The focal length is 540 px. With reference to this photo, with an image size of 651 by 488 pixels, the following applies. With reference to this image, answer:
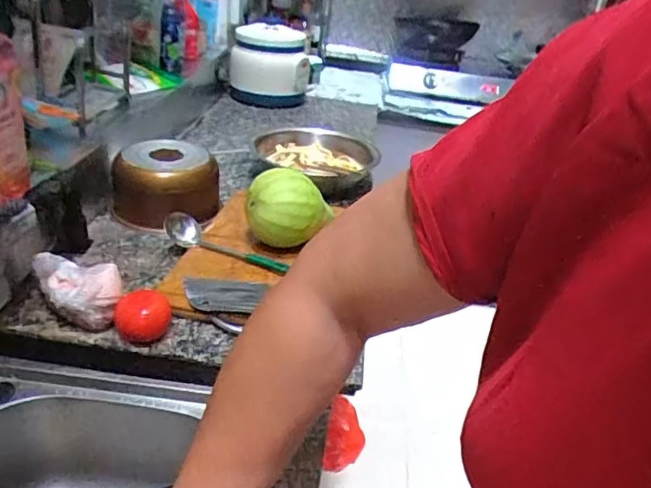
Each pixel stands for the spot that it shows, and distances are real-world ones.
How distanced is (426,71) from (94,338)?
1618mm

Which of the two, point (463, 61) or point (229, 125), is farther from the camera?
point (463, 61)

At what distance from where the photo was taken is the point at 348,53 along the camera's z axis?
7.640 feet

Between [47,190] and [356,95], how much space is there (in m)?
1.383

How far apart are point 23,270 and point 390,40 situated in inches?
72.99

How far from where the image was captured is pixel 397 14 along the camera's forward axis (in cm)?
219.4

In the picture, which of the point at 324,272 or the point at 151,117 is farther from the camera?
the point at 151,117

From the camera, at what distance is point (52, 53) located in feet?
3.154

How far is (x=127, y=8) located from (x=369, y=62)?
128.3 cm

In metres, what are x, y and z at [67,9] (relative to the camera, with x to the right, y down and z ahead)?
(-0.476, -0.432, 0.992)

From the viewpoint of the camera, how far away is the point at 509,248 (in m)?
0.249

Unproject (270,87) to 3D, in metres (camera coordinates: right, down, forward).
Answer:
(-0.165, -0.474, 1.630)

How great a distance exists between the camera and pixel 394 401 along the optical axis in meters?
1.397

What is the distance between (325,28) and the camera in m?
2.259

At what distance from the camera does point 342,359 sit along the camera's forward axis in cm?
33.6

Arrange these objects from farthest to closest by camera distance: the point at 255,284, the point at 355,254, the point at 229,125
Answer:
the point at 229,125
the point at 255,284
the point at 355,254

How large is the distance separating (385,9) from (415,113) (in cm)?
58.0

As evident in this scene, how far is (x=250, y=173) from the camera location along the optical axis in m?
1.244

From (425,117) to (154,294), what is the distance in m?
1.362

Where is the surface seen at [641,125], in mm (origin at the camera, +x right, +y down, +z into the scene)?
(112, -42, 191)

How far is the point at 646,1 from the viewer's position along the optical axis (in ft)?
0.699

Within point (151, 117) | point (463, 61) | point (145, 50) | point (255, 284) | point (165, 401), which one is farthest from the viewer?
point (463, 61)
